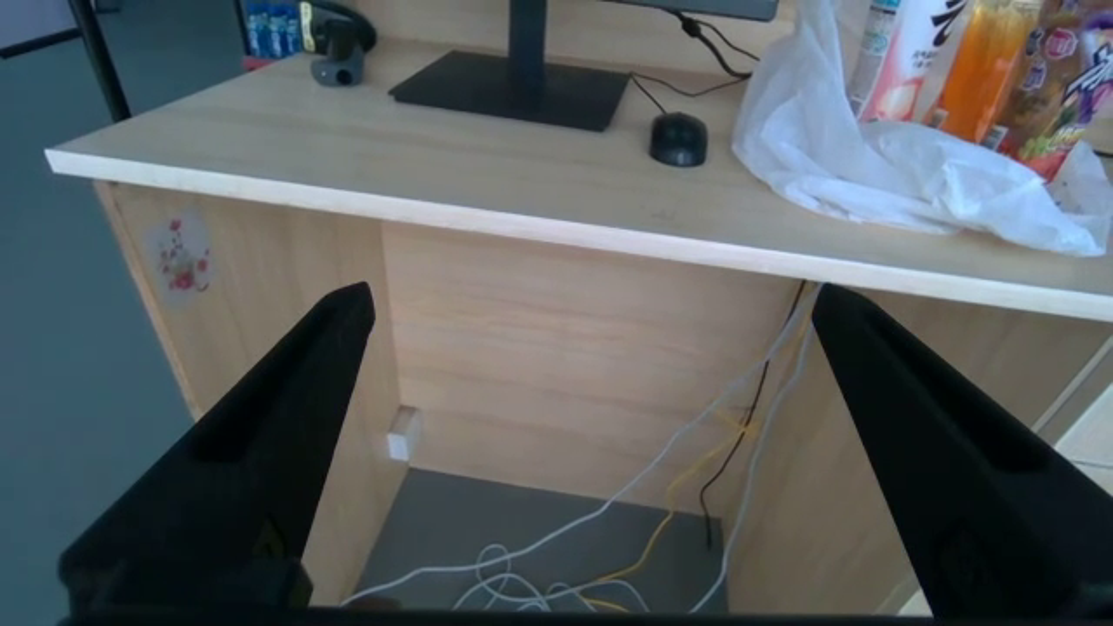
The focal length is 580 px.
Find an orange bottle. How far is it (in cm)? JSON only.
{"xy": [999, 37], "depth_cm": 48.2}
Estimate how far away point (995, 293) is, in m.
0.40
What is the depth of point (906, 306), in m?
0.70
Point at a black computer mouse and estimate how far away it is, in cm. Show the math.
Position in the image: (679, 141)
Edge pixels: (651, 139), (706, 139)
Apparent size = 706 − 651 = 55 px
True size ≈ 5.0 cm
Distance from the camera = focal length × true size ÷ apparent size = 580 × 5.0 ÷ 55 = 52.7 cm
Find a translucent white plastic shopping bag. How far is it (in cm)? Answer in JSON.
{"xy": [887, 173], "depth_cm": 42.5}
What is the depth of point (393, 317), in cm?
109.6
